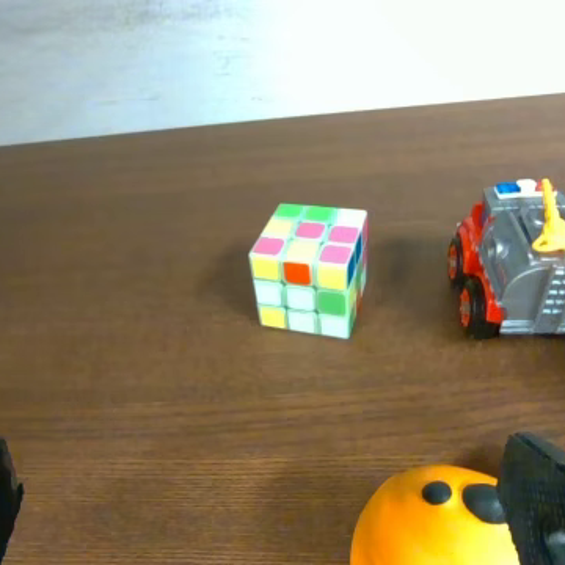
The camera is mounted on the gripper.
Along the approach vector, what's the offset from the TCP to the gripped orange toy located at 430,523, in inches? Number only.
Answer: 1.7
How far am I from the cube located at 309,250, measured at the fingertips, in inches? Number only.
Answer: 7.7
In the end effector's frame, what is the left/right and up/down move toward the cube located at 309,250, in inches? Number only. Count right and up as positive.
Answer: [1.0, -1.4]
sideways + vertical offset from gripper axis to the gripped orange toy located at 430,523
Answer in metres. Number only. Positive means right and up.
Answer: [0.056, -0.071]
